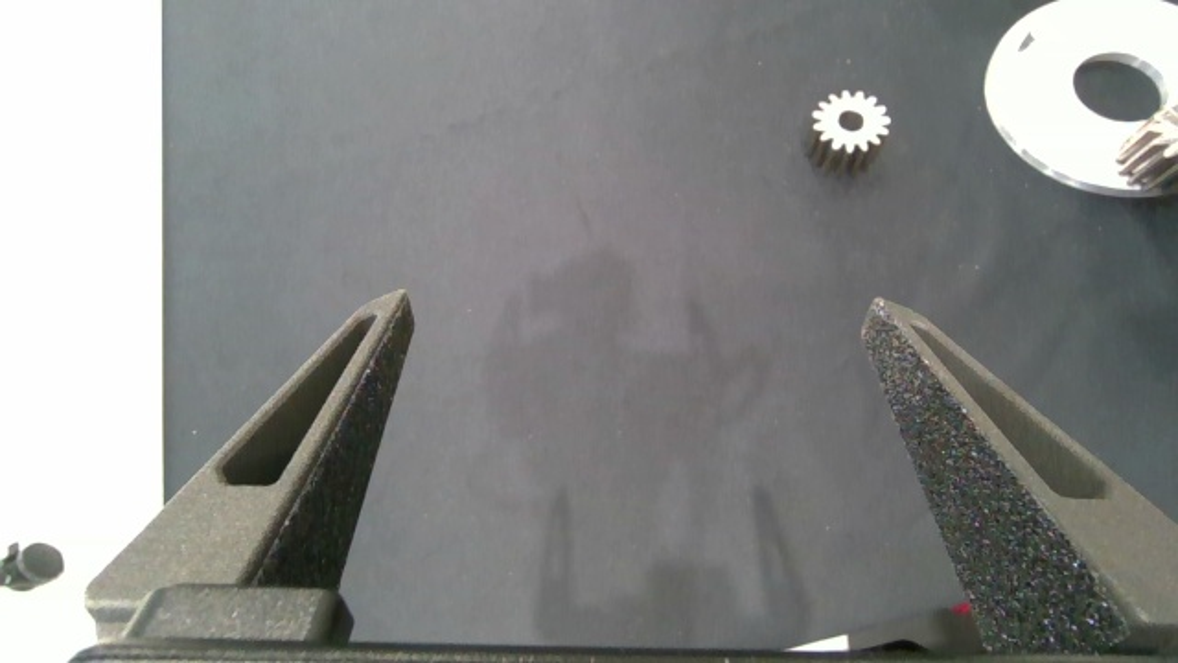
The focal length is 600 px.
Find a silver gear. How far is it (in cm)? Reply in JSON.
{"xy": [1147, 157], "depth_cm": 31.8}
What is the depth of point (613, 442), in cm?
32.6
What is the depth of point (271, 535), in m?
0.07
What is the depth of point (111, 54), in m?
0.46
